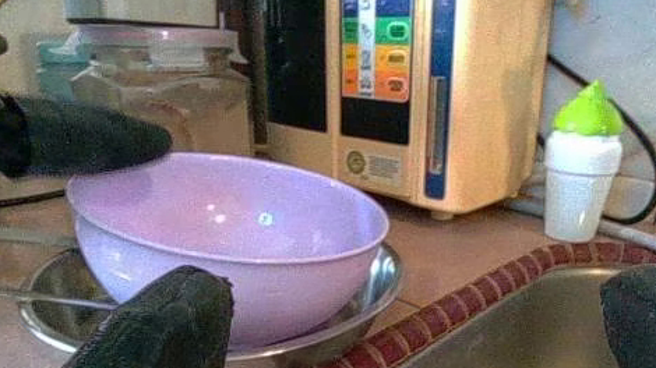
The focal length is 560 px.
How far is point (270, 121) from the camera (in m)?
0.52
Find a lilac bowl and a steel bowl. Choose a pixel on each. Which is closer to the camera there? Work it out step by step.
Lilac bowl: pixel (289, 233), depth ≈ 32.1 cm
Steel bowl: pixel (311, 351), depth ≈ 23.2 cm
Compare the depths: 23.2 < 32.1
Answer: steel bowl
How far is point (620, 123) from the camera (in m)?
0.40
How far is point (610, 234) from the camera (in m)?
0.43
